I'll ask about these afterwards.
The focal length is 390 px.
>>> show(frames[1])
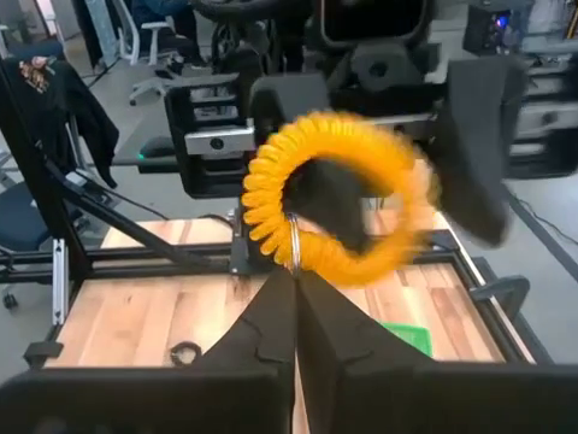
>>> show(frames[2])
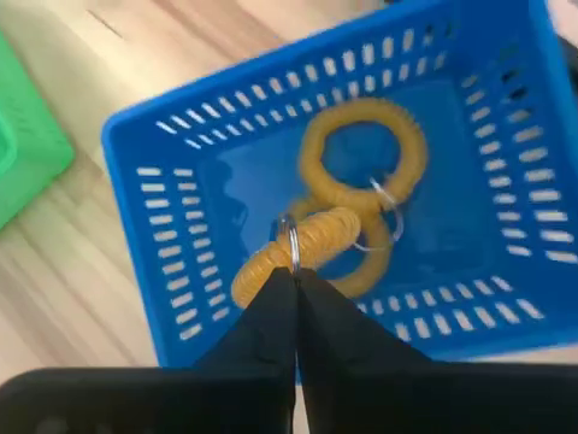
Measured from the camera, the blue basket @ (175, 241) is 167 millimeters away.
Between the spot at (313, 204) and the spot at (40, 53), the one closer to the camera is the spot at (313, 204).
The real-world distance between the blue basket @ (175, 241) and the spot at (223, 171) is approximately 46 millimeters.
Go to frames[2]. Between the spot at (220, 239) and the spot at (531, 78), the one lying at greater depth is the spot at (220, 239).
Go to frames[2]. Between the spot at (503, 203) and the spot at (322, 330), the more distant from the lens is the spot at (503, 203).
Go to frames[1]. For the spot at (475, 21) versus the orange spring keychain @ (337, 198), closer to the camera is the orange spring keychain @ (337, 198).
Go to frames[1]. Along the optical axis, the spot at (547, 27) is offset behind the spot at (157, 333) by 3915 millimeters.
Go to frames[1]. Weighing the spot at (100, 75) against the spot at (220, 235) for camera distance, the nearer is the spot at (220, 235).
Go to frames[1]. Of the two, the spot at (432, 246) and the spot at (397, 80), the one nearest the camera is the spot at (397, 80).
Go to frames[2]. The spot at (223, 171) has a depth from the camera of 194 millimeters.
